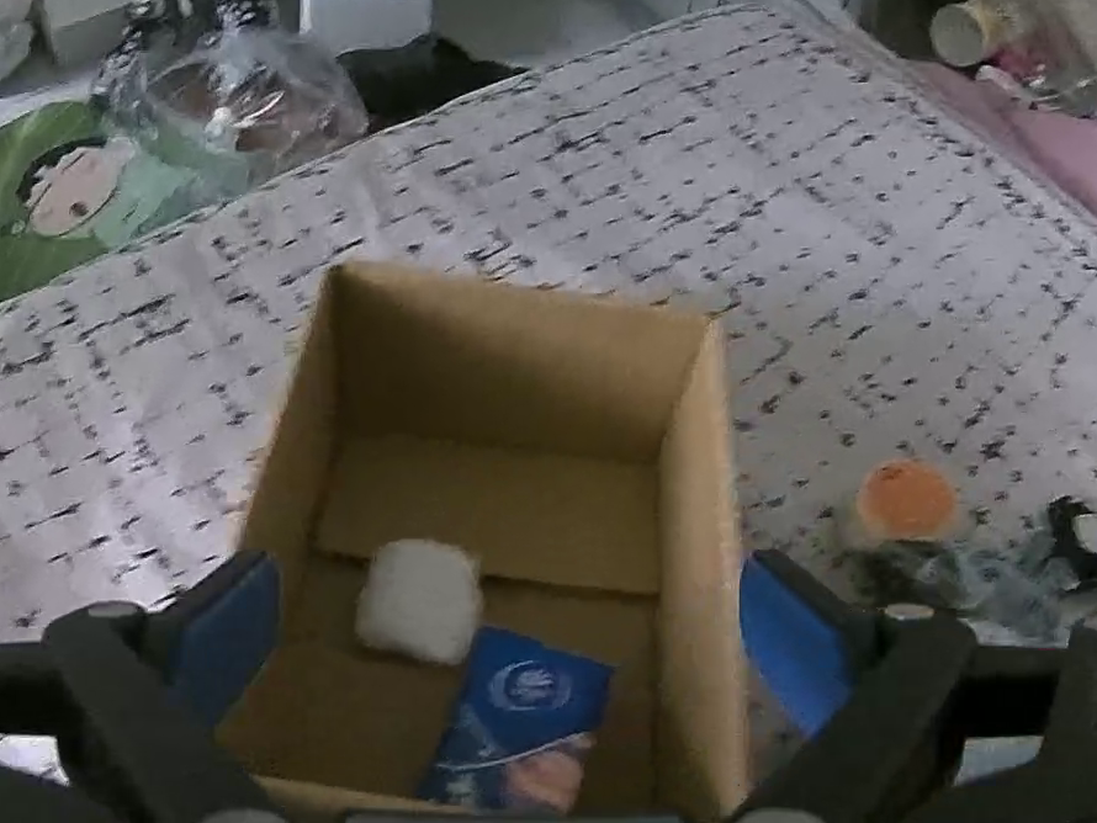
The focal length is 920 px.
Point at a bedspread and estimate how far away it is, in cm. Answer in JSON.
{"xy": [752, 166], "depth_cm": 54.2}
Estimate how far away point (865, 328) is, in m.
0.477
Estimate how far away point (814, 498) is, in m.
0.402
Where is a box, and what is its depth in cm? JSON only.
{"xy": [554, 434], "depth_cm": 38.4}
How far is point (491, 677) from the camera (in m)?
0.301
